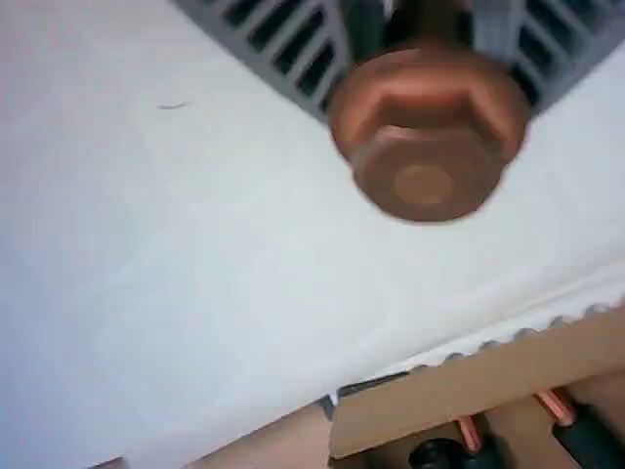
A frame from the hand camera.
the spot at pixel (105, 442) / the spot at pixel (129, 426) distance (centimetres) = 1.8
the spot at pixel (129, 426) z-depth (centimetres) = 30.3
depth reading for the spot at pixel (90, 418) (centimetres) = 30.2
the spot at pixel (190, 421) ↔ the spot at pixel (90, 418) distance (centimetres) = 6.7
distance from camera to the spot at pixel (105, 442) (centimetres) = 30.0
lens-to-spot at pixel (190, 421) distance (centimetres) = 30.6
